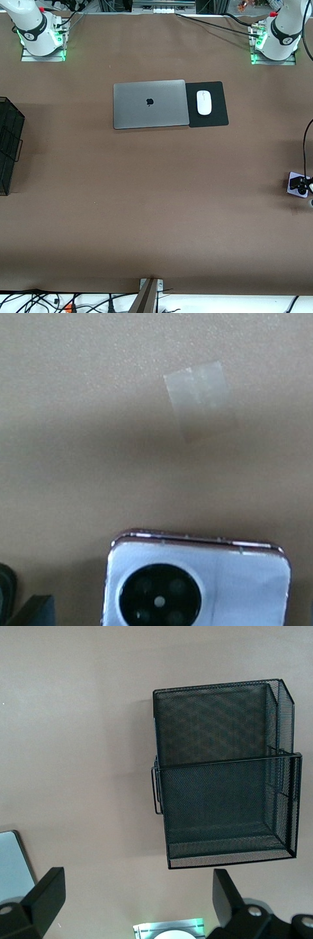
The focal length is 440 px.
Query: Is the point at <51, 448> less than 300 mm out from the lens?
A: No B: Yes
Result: B
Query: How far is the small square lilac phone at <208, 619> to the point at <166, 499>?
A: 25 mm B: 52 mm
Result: B
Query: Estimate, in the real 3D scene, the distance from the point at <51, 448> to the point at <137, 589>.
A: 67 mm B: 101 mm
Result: A
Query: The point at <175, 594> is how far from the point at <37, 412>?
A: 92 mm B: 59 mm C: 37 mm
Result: A
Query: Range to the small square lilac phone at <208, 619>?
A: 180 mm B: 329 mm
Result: A
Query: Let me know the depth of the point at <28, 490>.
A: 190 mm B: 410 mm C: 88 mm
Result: A
